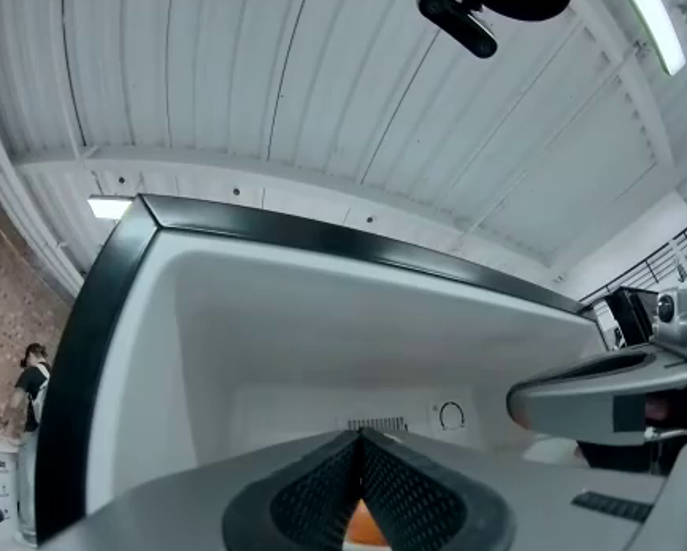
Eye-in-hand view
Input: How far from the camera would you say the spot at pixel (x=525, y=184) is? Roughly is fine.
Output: The depth is 185 cm.
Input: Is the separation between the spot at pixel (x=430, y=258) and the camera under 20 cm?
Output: Yes.
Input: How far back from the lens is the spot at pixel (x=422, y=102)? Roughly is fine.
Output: 141 cm or so.
